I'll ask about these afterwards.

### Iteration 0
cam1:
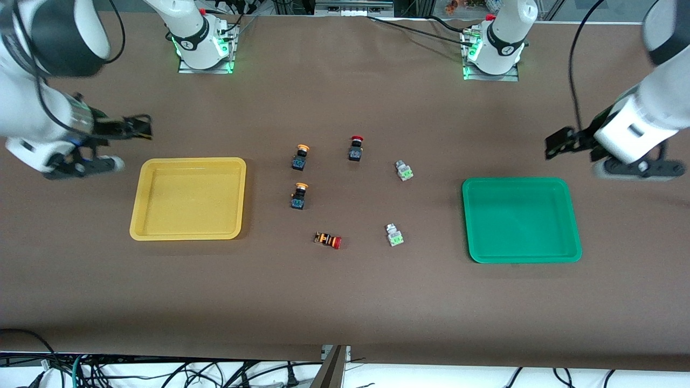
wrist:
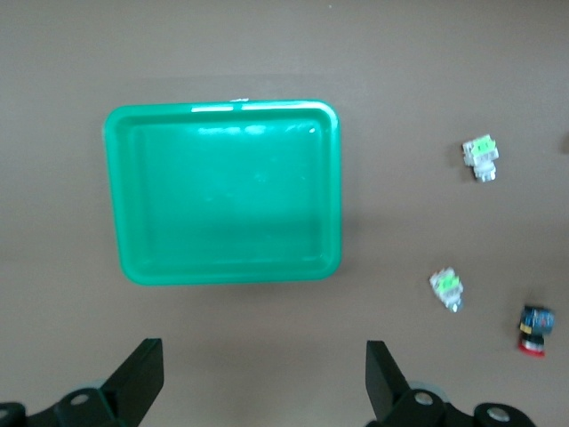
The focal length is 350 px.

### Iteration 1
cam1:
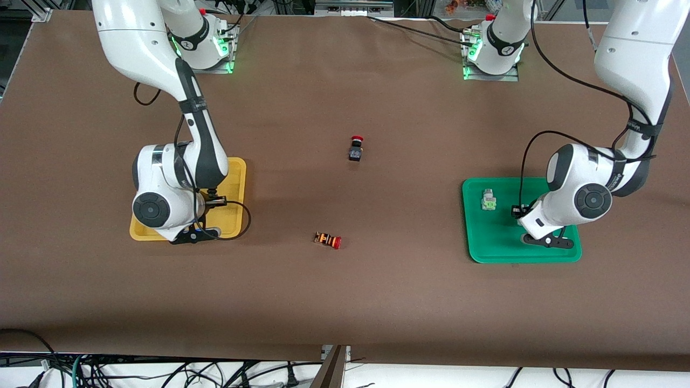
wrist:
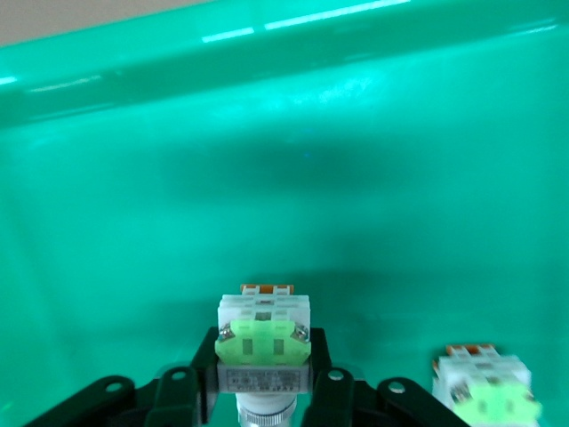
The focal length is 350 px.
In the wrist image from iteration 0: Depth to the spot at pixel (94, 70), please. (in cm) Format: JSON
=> {"result_cm": 49.1}
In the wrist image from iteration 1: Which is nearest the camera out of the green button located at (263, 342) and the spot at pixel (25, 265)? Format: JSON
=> {"result": "green button located at (263, 342)"}
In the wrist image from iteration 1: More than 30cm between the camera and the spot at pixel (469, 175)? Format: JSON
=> {"result": false}
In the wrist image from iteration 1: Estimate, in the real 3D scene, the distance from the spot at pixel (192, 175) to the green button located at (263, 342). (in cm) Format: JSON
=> {"result_cm": 8.1}
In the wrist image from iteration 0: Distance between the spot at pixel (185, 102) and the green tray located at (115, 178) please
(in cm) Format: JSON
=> {"result_cm": 14.9}
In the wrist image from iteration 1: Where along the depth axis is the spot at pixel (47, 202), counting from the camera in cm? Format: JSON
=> {"result_cm": 16.9}
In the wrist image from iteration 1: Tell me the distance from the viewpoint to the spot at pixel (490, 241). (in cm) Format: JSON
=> {"result_cm": 16.0}
